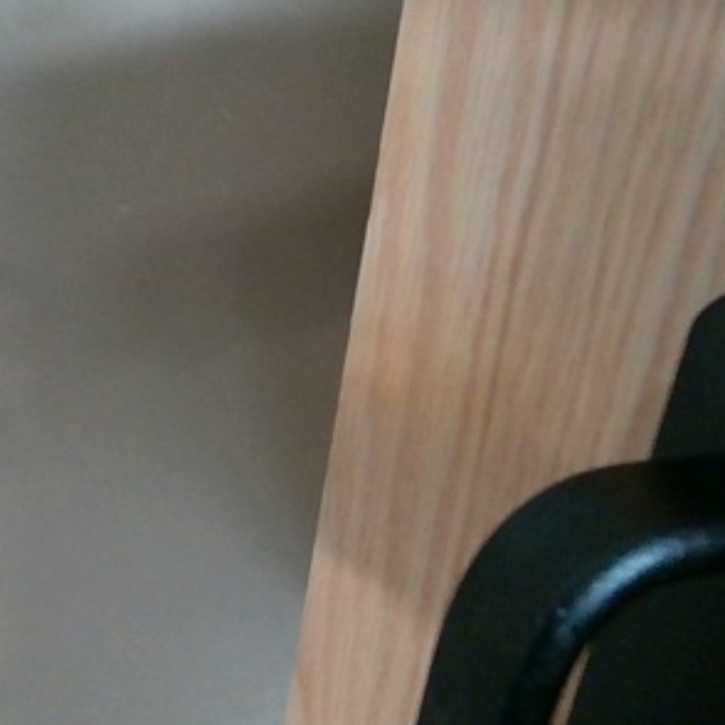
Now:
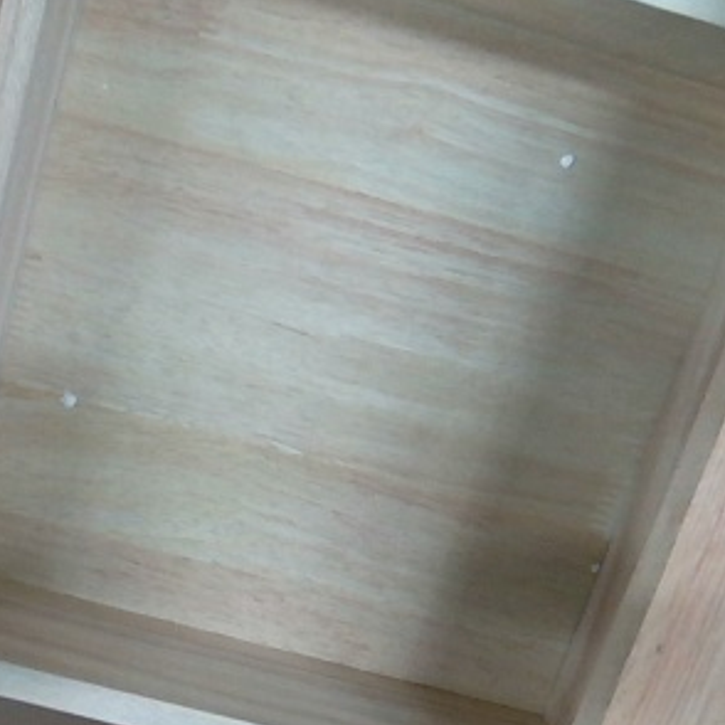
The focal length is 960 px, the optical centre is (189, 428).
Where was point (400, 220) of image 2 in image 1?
hidden
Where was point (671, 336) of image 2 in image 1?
out of view
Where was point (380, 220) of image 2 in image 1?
hidden
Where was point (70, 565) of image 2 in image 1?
out of view
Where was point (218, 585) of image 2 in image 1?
out of view
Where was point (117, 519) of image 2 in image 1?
out of view
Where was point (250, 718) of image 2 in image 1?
out of view
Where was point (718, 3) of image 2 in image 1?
out of view
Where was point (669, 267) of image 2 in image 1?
out of view
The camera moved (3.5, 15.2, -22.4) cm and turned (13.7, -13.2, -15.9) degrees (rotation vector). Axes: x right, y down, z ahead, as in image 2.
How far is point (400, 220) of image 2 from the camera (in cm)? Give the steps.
In image 1: hidden, so can't triangulate
Depth by eye ≈ 36.8 cm
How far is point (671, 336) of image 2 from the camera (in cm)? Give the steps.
In image 1: out of view, so can't triangulate
Depth by eye ≈ 37.6 cm
